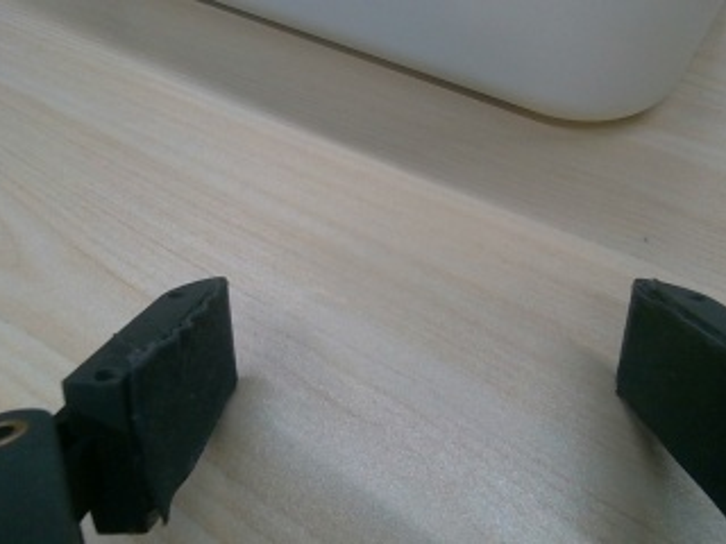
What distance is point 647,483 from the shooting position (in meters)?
0.090

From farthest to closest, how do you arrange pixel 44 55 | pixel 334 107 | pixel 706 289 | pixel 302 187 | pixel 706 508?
pixel 44 55 > pixel 334 107 > pixel 302 187 > pixel 706 289 > pixel 706 508

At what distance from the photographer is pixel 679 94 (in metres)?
0.161

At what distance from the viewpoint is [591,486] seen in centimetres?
8.8

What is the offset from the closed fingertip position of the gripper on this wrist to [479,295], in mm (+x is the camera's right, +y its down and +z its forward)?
(15, -1, 3)

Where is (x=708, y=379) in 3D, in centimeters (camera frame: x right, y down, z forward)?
(4.8, 1.5, 6.7)

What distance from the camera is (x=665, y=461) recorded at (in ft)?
0.273

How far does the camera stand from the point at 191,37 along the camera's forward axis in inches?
7.61

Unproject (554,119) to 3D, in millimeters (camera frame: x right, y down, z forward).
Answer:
(61, -49, 155)

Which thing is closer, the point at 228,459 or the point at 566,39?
the point at 228,459

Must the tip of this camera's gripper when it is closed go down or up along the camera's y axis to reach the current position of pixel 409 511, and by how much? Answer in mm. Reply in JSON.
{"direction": "down", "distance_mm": 36}

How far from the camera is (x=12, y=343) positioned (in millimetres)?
115

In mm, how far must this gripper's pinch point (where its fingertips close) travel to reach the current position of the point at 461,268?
16

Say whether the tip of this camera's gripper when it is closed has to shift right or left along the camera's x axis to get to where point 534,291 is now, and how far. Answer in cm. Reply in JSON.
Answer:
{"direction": "right", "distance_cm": 2.8}

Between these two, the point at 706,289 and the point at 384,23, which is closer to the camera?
the point at 706,289

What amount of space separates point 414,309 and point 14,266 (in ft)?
0.333

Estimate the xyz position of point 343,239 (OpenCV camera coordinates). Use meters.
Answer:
(-0.005, -0.008, 0.128)

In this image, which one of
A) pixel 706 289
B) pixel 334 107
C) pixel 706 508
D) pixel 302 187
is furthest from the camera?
pixel 334 107

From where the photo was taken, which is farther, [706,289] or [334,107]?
[334,107]

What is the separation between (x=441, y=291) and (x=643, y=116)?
9.8 cm

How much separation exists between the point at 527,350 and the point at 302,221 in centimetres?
6.6

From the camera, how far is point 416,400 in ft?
0.328

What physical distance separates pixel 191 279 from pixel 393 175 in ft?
0.203

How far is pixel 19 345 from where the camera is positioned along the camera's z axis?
0.115 m

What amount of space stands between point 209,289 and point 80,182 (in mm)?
87

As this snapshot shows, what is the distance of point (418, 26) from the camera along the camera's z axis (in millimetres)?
153

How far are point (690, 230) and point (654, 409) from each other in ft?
0.224
